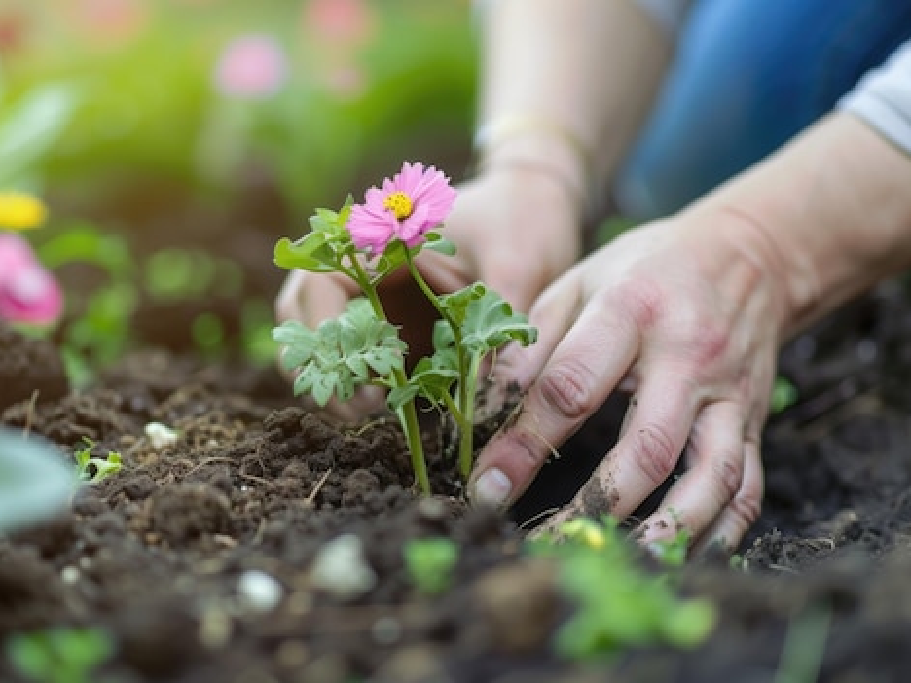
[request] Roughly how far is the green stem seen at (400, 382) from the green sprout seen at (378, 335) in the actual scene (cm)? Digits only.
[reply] 2.6
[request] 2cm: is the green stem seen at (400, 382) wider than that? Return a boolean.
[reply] False
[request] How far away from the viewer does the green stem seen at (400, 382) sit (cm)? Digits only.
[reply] 96.7
